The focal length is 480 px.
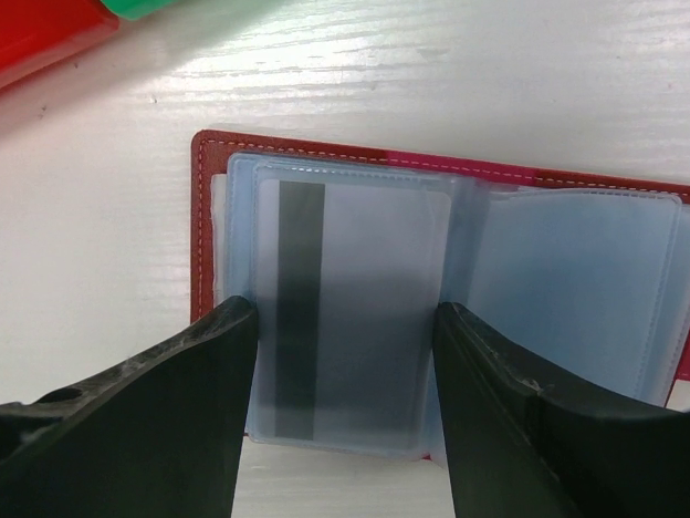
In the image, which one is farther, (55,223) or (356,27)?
(55,223)

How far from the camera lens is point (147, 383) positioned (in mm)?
81

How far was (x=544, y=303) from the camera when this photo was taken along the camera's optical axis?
0.142m

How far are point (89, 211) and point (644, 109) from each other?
174 mm

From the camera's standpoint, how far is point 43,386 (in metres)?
0.174

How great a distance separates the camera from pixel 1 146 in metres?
0.153

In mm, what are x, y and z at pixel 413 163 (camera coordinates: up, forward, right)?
(29, 144, 21)

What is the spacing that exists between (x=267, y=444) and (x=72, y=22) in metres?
0.132

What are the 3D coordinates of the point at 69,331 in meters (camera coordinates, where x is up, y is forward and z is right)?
(-0.025, 0.168, -0.096)

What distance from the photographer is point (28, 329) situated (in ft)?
0.553

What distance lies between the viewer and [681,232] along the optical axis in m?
0.139

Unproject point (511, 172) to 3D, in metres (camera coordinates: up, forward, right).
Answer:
(0.026, 0.143, 0.050)

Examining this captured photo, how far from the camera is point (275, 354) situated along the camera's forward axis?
0.148m

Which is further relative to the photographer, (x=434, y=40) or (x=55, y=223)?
(x=55, y=223)

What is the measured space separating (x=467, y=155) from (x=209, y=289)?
93 mm

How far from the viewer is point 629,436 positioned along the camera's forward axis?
4.5cm

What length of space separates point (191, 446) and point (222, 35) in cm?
11.3

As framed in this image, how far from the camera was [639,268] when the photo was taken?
0.459ft

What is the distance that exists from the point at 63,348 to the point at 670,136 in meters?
0.210

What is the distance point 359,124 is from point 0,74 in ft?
0.307
